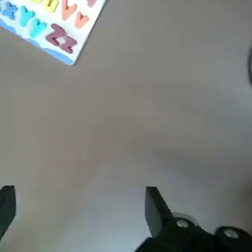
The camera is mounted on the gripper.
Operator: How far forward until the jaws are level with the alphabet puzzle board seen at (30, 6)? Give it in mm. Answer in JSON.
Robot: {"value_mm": 261}
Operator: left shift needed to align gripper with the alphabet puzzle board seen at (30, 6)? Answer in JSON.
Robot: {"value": true}
